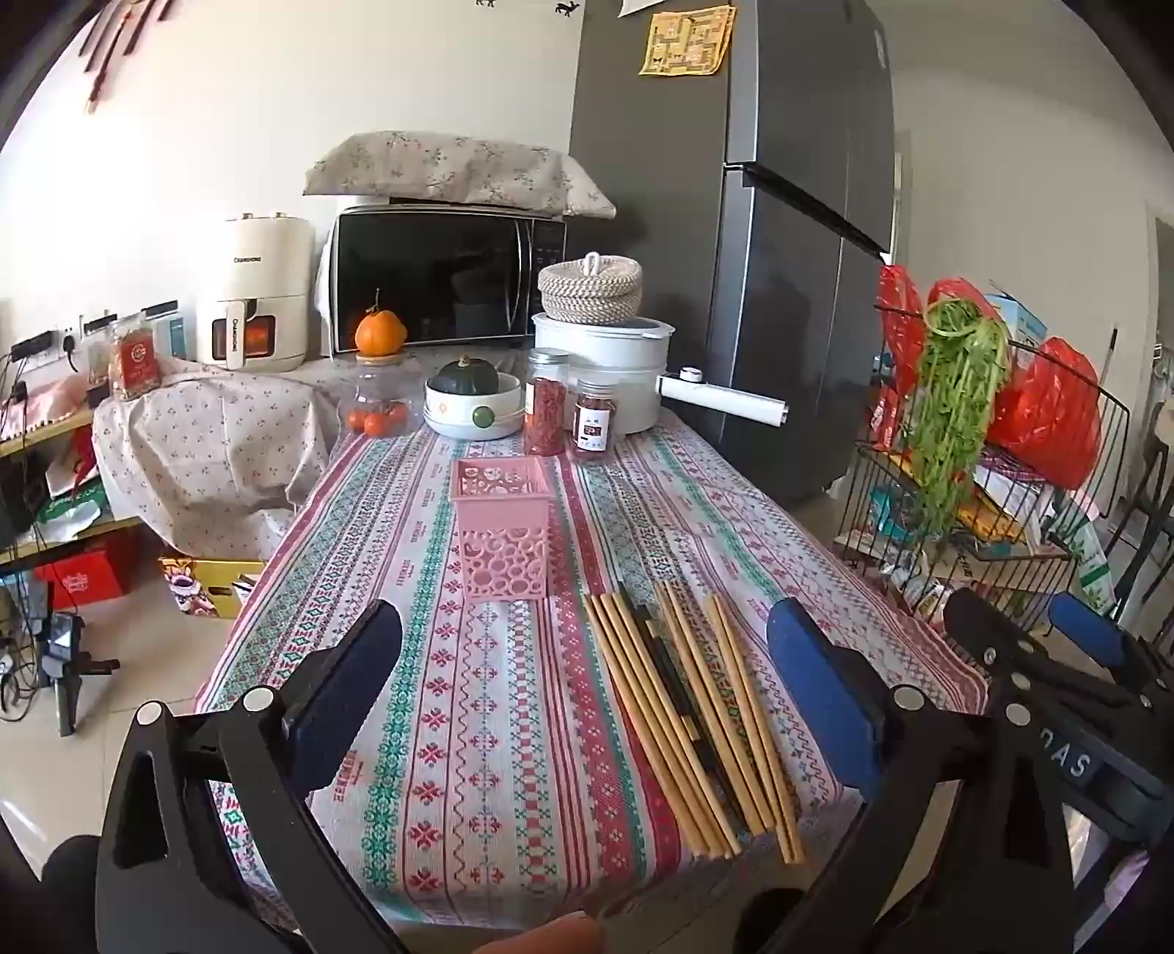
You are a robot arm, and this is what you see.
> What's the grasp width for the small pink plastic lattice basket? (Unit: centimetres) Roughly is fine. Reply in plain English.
I'd estimate 7 cm.
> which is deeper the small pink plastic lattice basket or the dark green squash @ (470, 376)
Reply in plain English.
That would be the dark green squash.
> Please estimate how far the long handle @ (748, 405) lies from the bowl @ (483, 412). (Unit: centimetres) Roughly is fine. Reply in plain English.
It comes to 39 cm.
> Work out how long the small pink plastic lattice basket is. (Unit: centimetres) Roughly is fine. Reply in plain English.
Estimated 12 cm.
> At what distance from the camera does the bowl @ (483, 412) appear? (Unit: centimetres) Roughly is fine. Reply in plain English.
Estimated at 61 cm.
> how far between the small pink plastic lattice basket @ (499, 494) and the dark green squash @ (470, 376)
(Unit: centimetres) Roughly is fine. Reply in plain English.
roughly 40 cm
